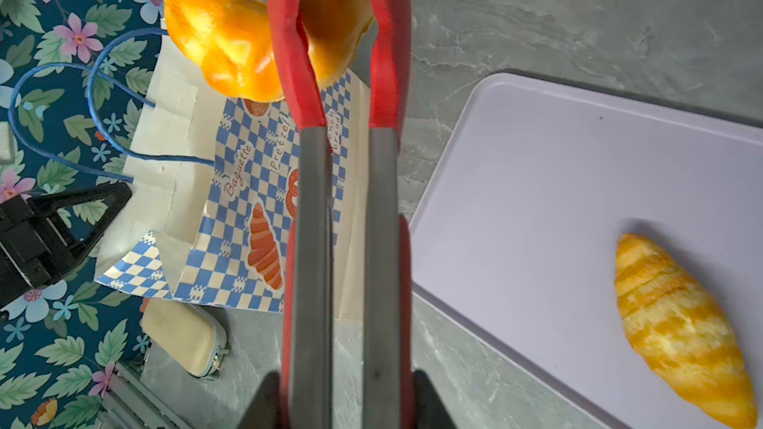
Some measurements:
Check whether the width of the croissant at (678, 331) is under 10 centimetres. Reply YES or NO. YES
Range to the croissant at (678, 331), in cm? 30.6
